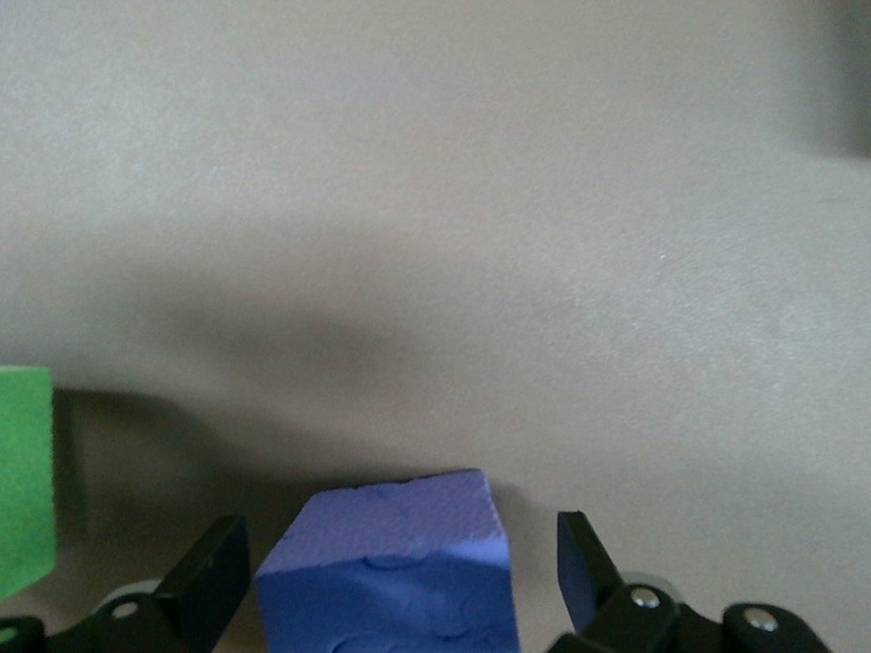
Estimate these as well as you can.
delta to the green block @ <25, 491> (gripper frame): Left by 11 centimeters, up by 1 centimeter, back by 1 centimeter
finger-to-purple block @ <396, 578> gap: 5 centimeters
